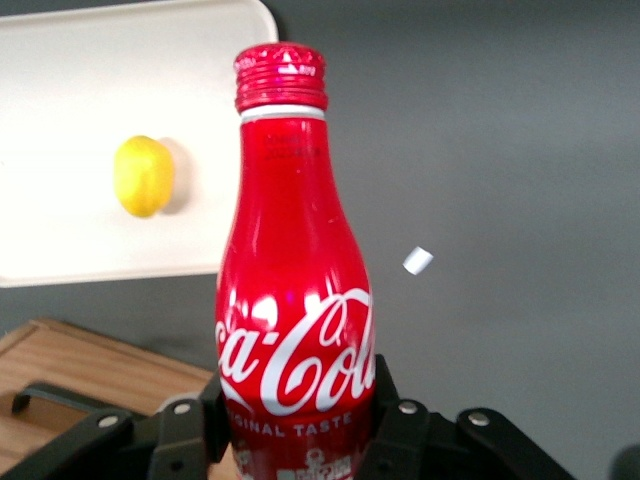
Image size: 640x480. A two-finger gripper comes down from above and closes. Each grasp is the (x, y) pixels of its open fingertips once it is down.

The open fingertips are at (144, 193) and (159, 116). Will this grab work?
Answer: No

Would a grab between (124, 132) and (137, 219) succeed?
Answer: Yes

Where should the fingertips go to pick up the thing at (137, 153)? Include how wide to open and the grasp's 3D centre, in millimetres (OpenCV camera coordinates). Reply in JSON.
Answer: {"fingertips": [[109, 177], [188, 180]], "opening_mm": 81, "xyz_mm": [-177, -62, 386]}

